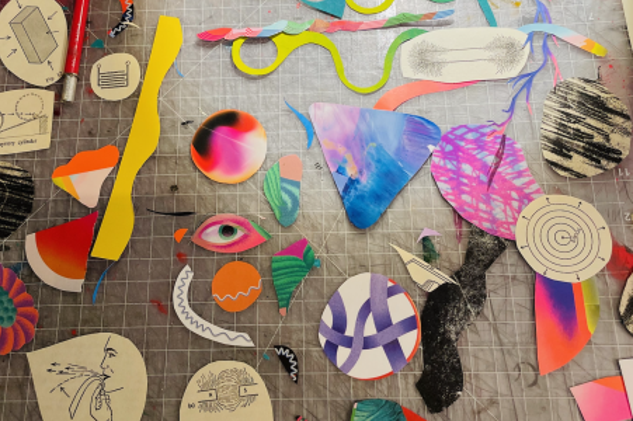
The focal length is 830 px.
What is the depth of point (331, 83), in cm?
63.9
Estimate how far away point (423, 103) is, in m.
0.63
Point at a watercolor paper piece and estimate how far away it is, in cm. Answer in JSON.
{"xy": [323, 25], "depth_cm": 65.2}
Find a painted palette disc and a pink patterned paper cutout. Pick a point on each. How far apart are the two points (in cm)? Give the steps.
Painted palette disc: at (369, 327), depth ≈ 58.7 cm
Pink patterned paper cutout: at (473, 174), depth ≈ 61.0 cm
Difference in the image plane ≈ 13.3 cm
Depth difference = 61.0 - 58.7 = 2.3 cm
Straight-line distance = √(difference in the image plane² + depth difference²) = √(13.3² + 2.3²) = 13.5 cm
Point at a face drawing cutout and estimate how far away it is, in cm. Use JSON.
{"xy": [90, 395], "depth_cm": 58.9}
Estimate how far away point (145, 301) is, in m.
0.61
